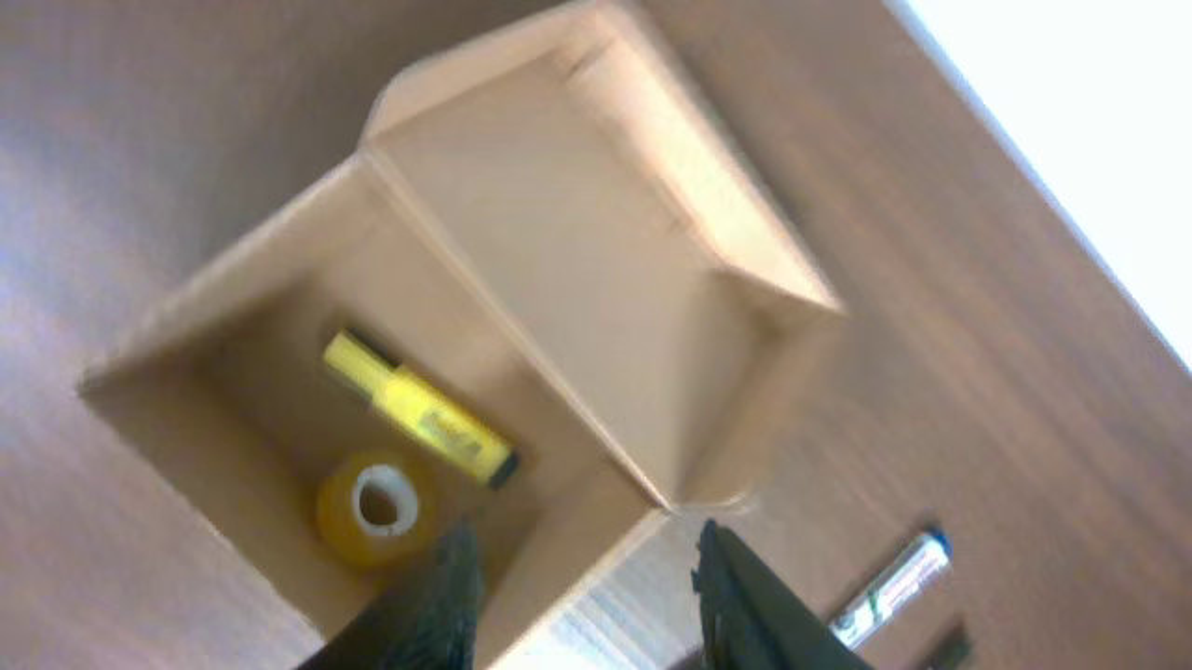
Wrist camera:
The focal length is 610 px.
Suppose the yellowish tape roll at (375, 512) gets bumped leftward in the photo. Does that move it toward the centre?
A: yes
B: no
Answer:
B
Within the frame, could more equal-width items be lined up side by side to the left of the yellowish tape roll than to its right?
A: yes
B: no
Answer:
B
